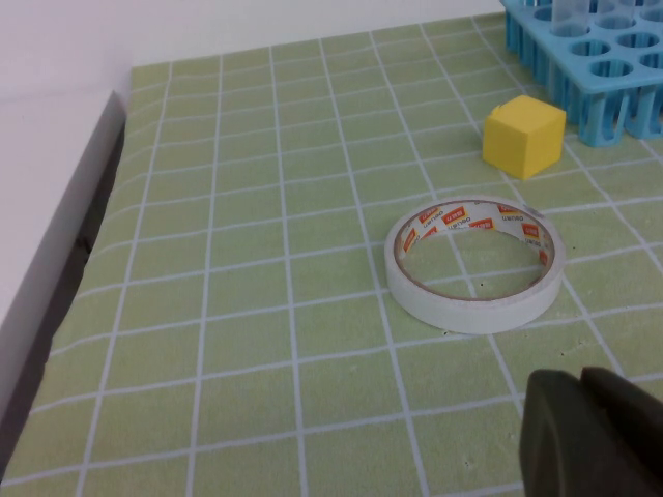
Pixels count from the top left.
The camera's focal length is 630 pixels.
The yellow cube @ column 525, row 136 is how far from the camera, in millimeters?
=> about 403 mm
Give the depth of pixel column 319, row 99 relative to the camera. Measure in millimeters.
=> about 559 mm
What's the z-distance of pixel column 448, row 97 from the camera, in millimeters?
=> about 531 mm
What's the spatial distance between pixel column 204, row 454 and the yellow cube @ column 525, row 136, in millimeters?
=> about 271 mm
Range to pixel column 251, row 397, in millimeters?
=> about 312 mm
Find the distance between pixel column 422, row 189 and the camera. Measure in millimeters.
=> about 432 mm
